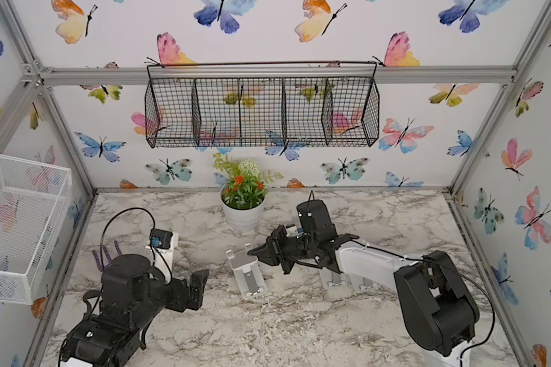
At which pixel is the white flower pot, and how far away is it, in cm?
(239, 220), 108.2 cm
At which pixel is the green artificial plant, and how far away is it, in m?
(246, 189), 0.983 m
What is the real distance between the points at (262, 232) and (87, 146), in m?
0.578
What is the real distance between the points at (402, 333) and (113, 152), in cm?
95.2
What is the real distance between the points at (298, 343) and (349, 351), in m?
0.119
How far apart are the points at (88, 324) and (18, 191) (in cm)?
43.8
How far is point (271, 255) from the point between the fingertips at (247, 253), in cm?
8.3
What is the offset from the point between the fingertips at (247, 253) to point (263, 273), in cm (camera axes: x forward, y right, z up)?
10.3, 4.0, -6.0
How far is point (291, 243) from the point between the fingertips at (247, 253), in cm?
12.8
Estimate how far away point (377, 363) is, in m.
0.886
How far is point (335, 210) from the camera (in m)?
1.187
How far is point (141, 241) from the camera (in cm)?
111.4
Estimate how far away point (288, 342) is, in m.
0.918
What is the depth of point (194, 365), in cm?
88.5
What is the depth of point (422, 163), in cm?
119.0
